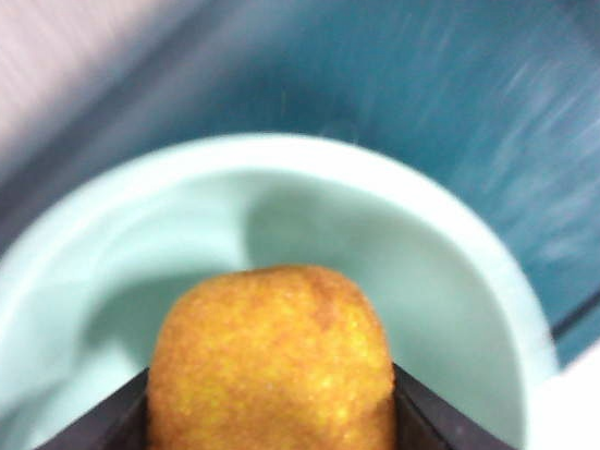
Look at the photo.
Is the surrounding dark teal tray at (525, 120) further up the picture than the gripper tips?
yes
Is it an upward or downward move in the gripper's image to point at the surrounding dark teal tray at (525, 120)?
up
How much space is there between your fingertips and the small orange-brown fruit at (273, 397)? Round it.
3 cm
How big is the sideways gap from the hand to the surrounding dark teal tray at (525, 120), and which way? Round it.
right: 8 cm
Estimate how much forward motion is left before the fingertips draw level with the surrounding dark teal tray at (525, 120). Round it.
6 cm
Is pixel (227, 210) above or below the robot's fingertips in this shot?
above
